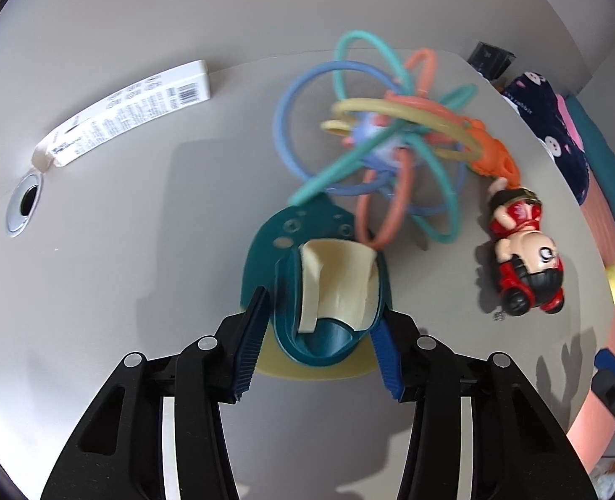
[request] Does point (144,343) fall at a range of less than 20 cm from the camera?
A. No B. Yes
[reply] B
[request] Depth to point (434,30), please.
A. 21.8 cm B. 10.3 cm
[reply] A
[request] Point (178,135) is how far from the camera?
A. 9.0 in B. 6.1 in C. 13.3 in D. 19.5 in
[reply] B
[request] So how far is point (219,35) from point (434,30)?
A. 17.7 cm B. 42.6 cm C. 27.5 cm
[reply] C
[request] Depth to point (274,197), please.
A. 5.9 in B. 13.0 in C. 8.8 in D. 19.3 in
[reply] A
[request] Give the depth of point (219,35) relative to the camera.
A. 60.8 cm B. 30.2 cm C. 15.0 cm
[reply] C
